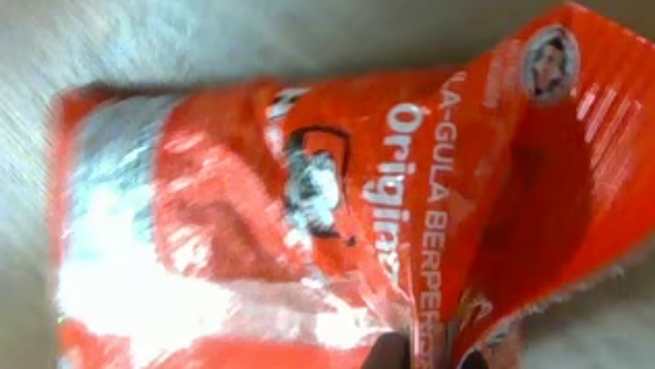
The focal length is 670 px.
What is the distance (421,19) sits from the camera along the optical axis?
12.2 centimetres

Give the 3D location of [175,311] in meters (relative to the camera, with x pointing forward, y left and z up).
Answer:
(0.160, 0.033, -0.028)

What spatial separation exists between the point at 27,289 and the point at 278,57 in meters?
0.127

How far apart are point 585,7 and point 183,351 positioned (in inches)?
4.53

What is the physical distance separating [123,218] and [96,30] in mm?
46

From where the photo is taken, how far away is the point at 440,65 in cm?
12.3

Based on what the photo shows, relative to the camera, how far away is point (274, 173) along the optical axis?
132 mm

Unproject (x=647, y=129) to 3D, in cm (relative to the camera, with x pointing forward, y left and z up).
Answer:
(10.1, -5.1, 0.9)

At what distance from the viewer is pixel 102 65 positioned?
6.74 inches

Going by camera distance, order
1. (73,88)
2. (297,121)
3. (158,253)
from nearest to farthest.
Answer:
1. (297,121)
2. (158,253)
3. (73,88)

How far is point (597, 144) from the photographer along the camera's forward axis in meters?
0.103

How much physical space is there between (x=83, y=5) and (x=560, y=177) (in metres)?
0.122

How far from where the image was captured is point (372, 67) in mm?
131

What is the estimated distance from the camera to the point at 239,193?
139 millimetres

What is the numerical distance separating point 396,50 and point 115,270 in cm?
8.8

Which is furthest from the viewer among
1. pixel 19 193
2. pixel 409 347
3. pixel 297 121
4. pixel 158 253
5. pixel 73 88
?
pixel 19 193

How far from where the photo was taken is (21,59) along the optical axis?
0.187 meters

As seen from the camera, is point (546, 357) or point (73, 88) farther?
point (73, 88)

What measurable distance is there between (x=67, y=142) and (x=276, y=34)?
0.068m

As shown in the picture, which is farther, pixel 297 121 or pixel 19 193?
pixel 19 193

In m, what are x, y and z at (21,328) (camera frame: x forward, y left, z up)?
(0.232, 0.095, -0.045)

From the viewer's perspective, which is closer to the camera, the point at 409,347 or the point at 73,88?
the point at 409,347

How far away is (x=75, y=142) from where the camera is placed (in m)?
0.175
